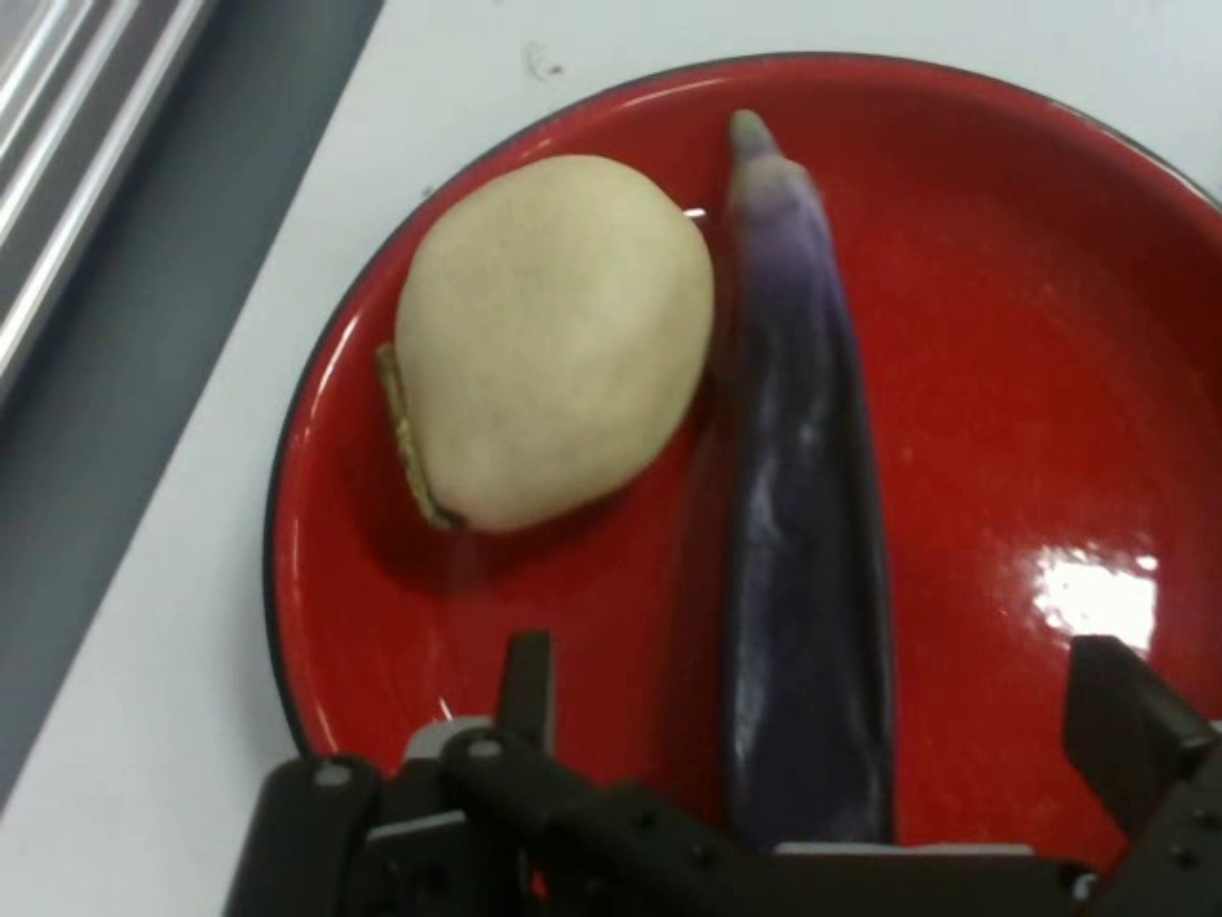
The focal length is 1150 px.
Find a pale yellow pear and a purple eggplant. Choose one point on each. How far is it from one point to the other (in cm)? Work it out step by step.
Pale yellow pear: at (548, 341), depth: about 24.9 cm
Purple eggplant: at (802, 556), depth: about 24.8 cm
Gap in the image plane: about 7.2 cm
Depth gap = 24.9 - 24.8 = 0.1 cm
Straight-line distance = sqrt(gap in the image plane^2 + depth gap^2) = sqrt(7.2^2 + 0.1^2) = 7.2 cm
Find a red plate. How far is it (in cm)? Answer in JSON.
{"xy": [993, 306], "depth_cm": 30.5}
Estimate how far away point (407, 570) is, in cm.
28.9
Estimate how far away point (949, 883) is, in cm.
10.0
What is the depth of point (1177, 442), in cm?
28.3
